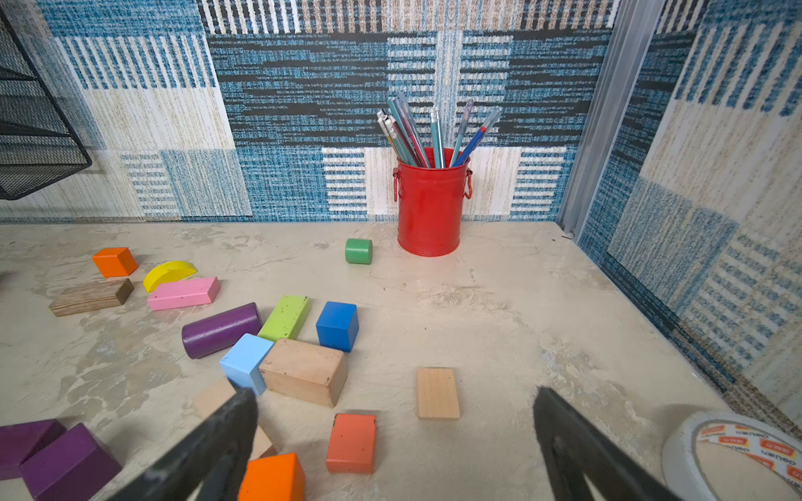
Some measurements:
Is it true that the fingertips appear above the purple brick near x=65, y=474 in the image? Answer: Yes.
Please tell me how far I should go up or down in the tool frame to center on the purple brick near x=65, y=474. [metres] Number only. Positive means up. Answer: -0.098
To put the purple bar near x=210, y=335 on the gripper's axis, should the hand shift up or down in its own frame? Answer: down
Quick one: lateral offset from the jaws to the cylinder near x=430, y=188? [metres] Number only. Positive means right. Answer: 0.038
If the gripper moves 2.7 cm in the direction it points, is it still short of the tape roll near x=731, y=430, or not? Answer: Yes.
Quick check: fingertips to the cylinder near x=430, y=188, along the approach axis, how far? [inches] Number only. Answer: 10.8
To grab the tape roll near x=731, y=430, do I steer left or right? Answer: right
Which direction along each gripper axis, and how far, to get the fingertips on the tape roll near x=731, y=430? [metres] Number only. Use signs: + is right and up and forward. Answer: 0.225, -0.100, 0.058
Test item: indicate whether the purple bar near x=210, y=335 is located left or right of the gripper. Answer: left
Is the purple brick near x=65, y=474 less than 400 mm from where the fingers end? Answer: Yes.
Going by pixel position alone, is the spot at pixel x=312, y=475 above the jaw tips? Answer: No.
